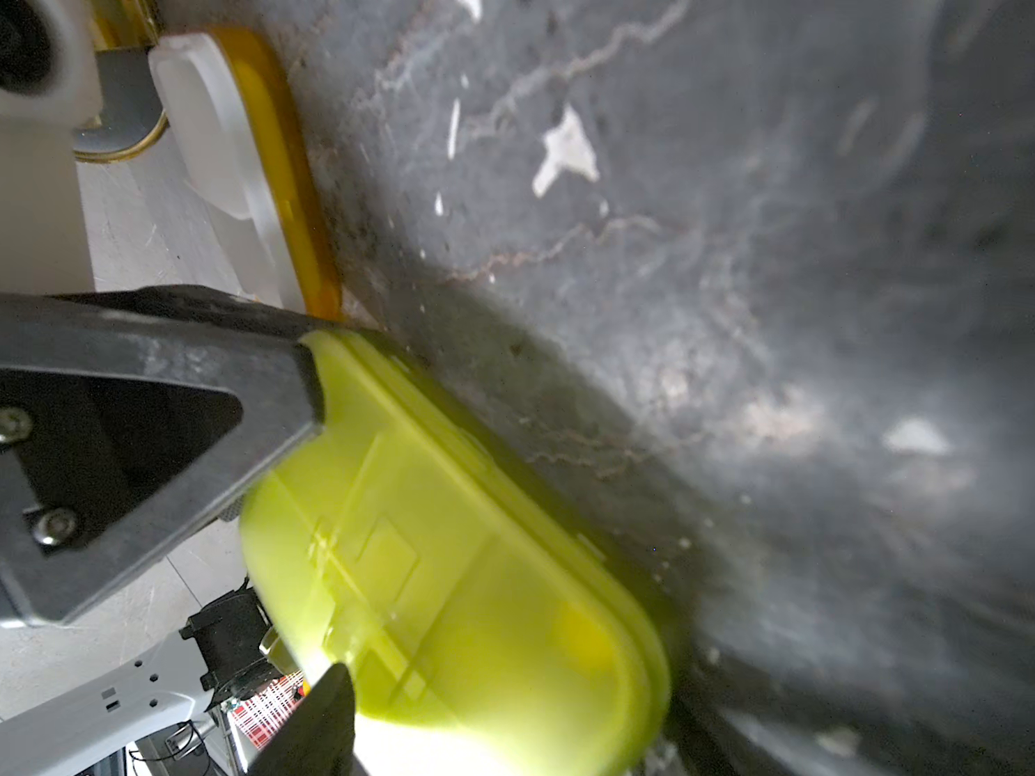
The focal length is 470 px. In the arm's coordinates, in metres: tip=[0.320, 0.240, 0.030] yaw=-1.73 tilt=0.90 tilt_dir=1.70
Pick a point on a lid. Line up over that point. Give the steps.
Lid: pixel (219, 76)
Where the gripper would land: (501, 685)
Gap right in the picture ≈ -0.105 m
Gap up in the picture ≈ 0.088 m
Picture right, in the arm's axes = (cos(yaw), sin(yaw)) = (cos(-1.73), sin(-1.73)) = (-0.159, -0.987)
Picture up, in the arm's axes = (-sin(yaw), cos(yaw)) = (0.987, -0.159)
Move = gap right × picture right + gap up × picture up = -0.105 × (-0.159, -0.987) + 0.088 × (0.987, -0.159) = (0.104, 0.090) m
New position = tip + move = (0.320, 0.240) + (0.104, 0.090) = (0.424, 0.330) m
Length of the move = √(0.104² + 0.090²) = 0.138 m
Lined up already (within 0.02 m)? 0.138 ≥ 0.02, so no
